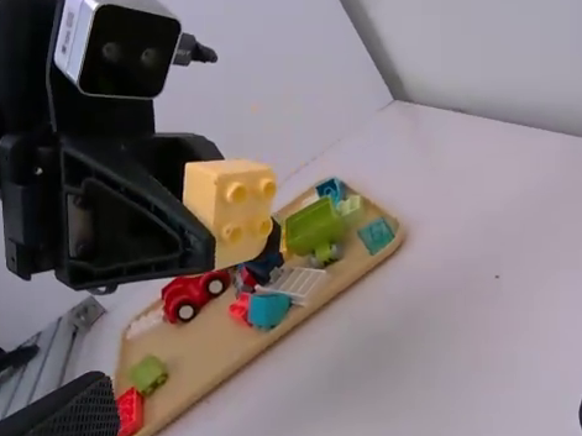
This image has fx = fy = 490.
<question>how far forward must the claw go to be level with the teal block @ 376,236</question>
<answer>15.4 in.</answer>
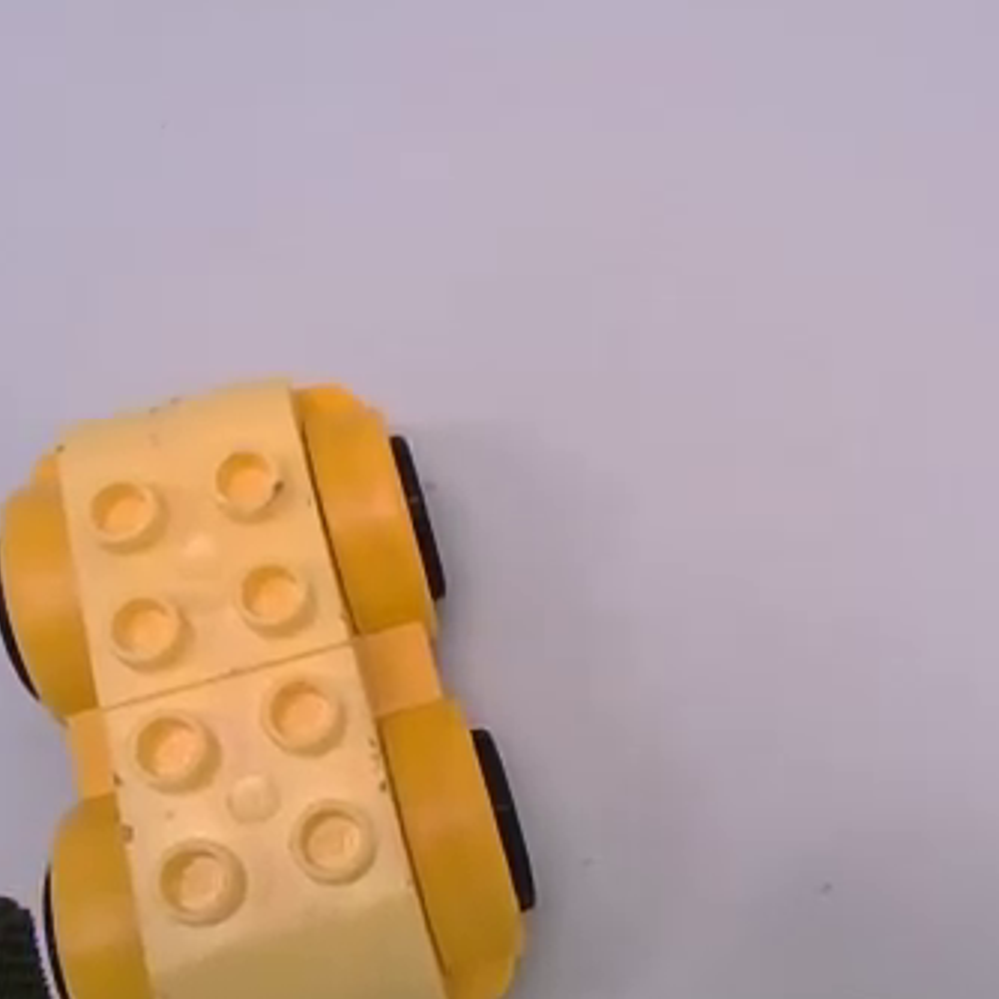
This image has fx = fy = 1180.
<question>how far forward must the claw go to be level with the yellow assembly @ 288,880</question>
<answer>1.4 in.</answer>
